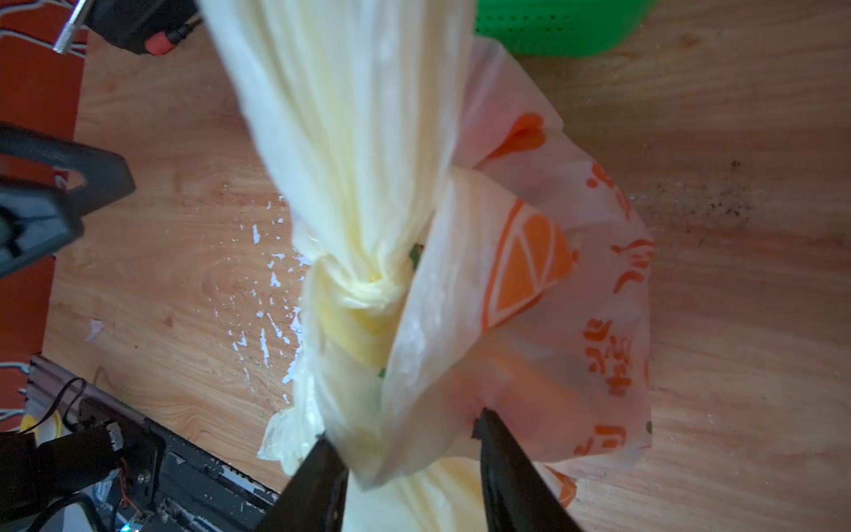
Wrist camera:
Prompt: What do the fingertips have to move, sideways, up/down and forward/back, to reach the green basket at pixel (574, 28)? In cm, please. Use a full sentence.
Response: Relative to the gripper's fingertips, the green basket is positioned 9.4 cm to the right, 12.1 cm up and 14.7 cm forward.

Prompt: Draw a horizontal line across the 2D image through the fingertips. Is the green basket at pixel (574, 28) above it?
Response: Yes.

